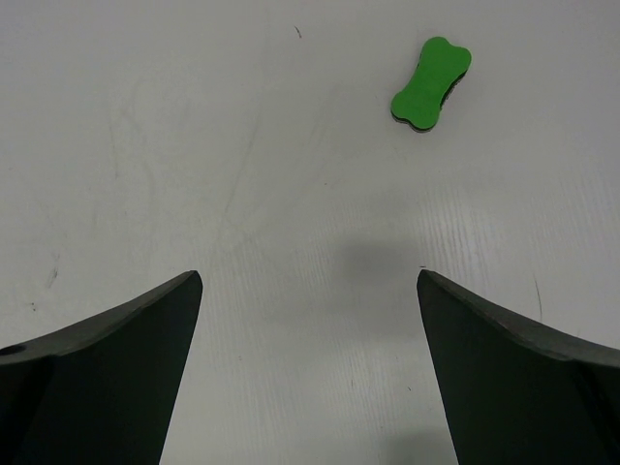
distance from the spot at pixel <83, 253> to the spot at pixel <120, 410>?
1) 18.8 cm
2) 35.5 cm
2
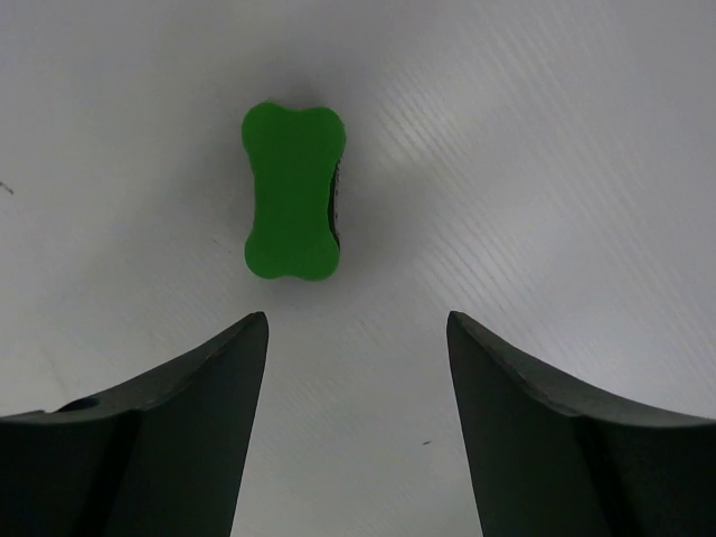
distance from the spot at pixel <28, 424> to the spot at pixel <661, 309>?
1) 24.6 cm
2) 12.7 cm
1
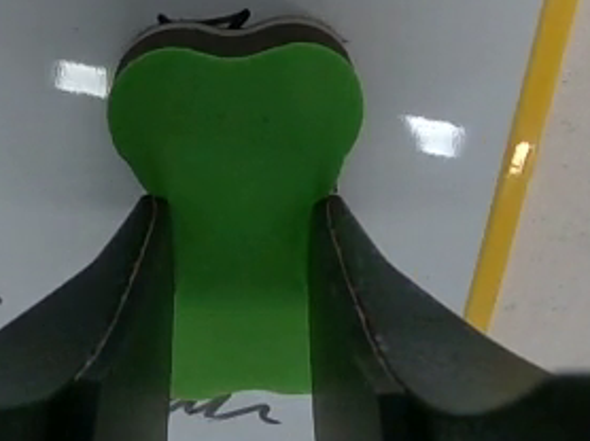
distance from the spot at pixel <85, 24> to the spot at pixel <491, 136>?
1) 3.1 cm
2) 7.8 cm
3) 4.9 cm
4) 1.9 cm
2
